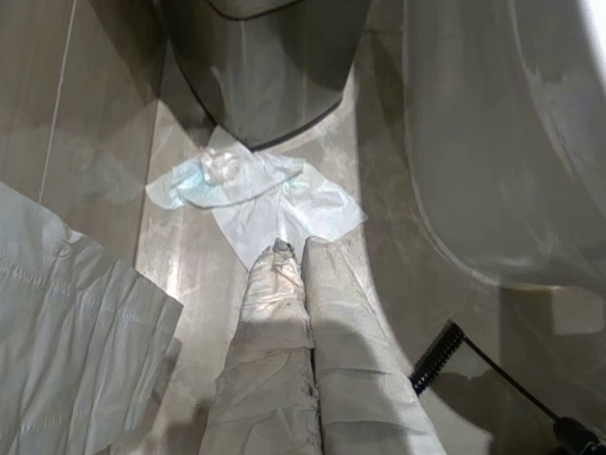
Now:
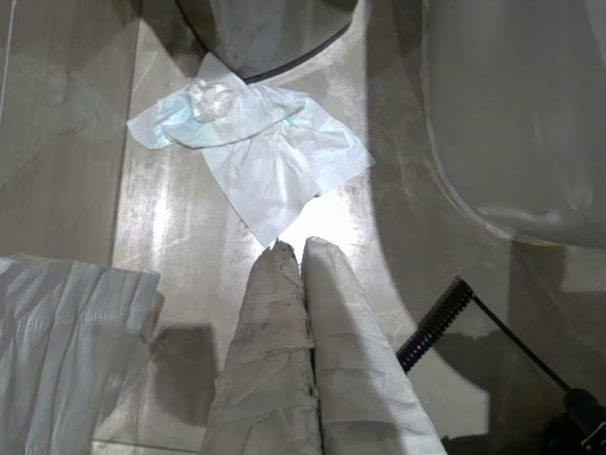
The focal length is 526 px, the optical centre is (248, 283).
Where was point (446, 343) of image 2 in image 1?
[442, 383]
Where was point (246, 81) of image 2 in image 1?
[251, 150]
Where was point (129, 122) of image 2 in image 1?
[147, 186]
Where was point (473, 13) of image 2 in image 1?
[444, 88]
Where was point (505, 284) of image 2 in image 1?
[495, 327]
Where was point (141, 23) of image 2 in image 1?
[159, 103]
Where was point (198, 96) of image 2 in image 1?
[208, 163]
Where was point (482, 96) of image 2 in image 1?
[457, 156]
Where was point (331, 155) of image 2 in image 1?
[328, 213]
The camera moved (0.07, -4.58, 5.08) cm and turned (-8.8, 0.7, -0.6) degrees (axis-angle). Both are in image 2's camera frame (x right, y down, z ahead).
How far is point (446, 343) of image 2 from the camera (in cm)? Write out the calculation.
Match in image 1: (442, 383)
Lens distortion: small
With the camera's turn undone = (442, 383) rotated by (8.8, -0.7, 0.6) degrees = (431, 303)
Disparity in y = 303 - 343 = -40 px
Pixels from centre = 303 - 283 = 20 px
Depth = (focal length * move down - pixels from centre * move ahead) / disparity = (526 * (-4.58) - 20 * 5.08) / (-40) = (-2409.08 - 101.6) / (-40) = -2510.68 / (-40) = 62.8 cm
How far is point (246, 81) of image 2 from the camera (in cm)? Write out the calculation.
Match in image 1: (251, 150)
Lens distortion: small
With the camera's turn undone = (251, 150) rotated by (8.8, -0.7, 0.6) degrees = (246, 60)
Disparity in y = 60 - 81 = -21 px
Pixels from centre = 60 - 283 = -223 px
Depth = (focal length * move down - pixels from centre * move ahead) / disparity = (526 * (-4.58) - (-223) * 5.08) / (-21) = (-2409.08 - (-1132.84)) / (-21) = -1276.24 / (-21) = 60.8 cm
